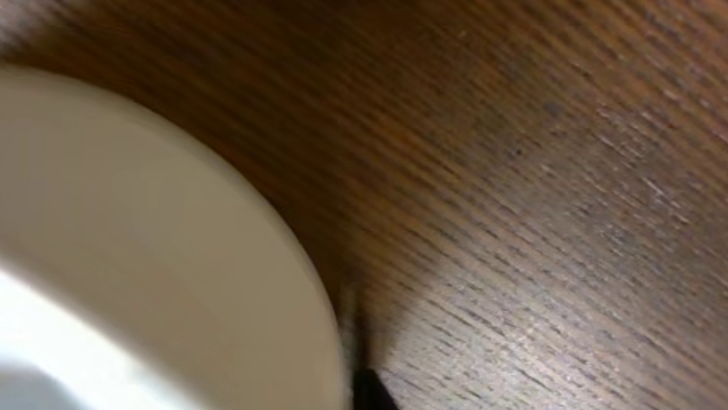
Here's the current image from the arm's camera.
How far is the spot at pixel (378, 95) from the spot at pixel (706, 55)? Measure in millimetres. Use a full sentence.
A string stretched from the spot at pixel (378, 95) to the spot at pixel (706, 55) would measure 42 millimetres.
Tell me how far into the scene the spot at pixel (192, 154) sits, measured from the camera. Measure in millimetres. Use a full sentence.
In this image, the depth of the spot at pixel (192, 154) is roughly 79 millimetres.
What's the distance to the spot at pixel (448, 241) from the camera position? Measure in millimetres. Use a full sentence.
Relative to the camera, the spot at pixel (448, 241) sits at a depth of 83 millimetres.
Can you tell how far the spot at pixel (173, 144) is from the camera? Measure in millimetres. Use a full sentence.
The spot at pixel (173, 144) is at a depth of 78 millimetres.
